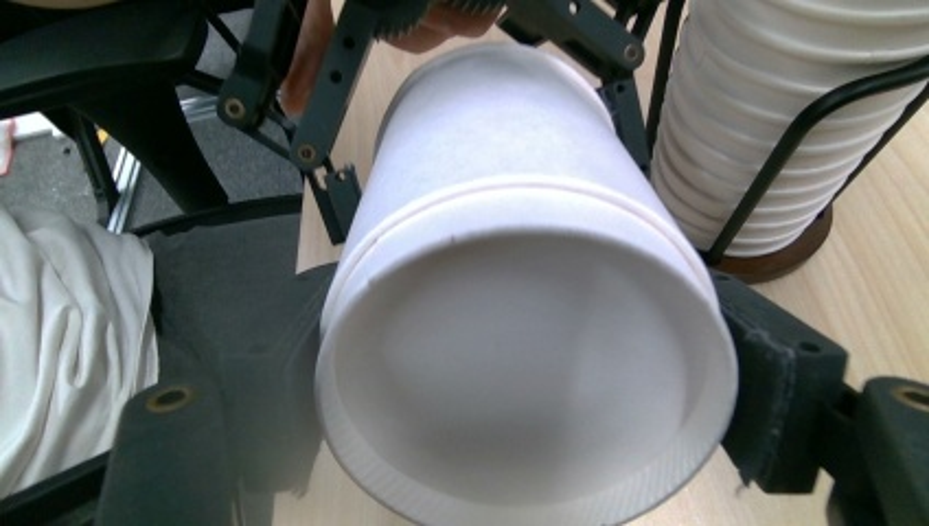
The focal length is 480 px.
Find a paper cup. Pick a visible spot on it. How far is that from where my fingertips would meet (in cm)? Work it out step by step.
Where the fingertips would meet: at (501, 299), depth: about 11.2 cm
Paper cup: at (526, 367), depth: about 7.4 cm
Forward = object depth - fingertip depth = 7.4 - 11.2 = -3.8 cm
Right of the fingertips: about 0.1 cm
Down from the fingertips: about 0.8 cm
Distance = sqrt(forward^2 + right^2 + down^2) = sqrt((-3.8)^2 + 0.1^2 + 0.8^2) = 3.9 cm
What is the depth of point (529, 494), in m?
0.084
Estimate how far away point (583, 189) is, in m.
0.067
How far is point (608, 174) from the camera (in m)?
0.073
